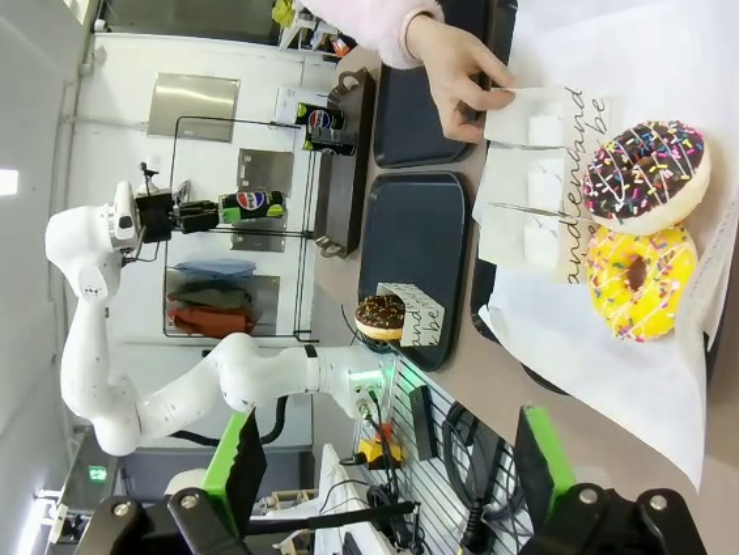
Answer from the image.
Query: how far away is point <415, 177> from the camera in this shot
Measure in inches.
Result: That's 27.3in.
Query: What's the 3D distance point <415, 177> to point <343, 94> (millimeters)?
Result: Approximately 478mm.
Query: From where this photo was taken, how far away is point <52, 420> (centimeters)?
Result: I'd say 327.6cm.
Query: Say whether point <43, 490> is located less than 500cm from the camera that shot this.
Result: Yes.
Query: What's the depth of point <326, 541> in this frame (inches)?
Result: It's roughly 50.9in from the lens.
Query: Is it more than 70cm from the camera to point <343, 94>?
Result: Yes.
